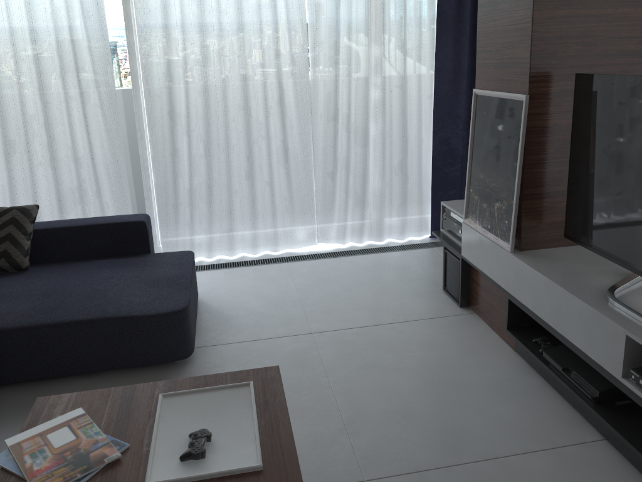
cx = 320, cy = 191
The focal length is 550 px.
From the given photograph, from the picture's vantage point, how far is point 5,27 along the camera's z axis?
11.4ft

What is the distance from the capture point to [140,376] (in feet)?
8.35

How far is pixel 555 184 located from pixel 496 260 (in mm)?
445

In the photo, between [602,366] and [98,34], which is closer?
[602,366]

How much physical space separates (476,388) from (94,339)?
169cm

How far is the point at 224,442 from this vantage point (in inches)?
61.9

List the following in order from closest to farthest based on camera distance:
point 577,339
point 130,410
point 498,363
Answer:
point 130,410 < point 577,339 < point 498,363

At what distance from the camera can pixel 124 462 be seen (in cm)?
152

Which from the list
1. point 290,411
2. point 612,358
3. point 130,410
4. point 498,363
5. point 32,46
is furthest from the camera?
point 32,46

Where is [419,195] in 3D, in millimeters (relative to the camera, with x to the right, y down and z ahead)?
(741, 30, 4181)

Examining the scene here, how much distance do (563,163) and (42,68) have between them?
311 cm

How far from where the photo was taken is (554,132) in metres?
2.41

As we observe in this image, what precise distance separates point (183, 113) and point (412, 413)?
2466 millimetres

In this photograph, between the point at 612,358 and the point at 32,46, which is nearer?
the point at 612,358

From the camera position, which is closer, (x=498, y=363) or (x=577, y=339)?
(x=577, y=339)

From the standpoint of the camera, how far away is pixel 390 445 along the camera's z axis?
203cm

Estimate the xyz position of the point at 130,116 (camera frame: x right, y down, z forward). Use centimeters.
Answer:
(-131, -52, 383)

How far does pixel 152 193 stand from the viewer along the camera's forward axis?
395 centimetres

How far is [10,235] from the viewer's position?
3001mm

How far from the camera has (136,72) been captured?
12.3ft

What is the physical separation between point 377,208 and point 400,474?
241 cm

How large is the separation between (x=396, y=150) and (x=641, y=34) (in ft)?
6.31

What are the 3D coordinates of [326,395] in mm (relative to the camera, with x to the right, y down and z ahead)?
(23, 864, 2352)
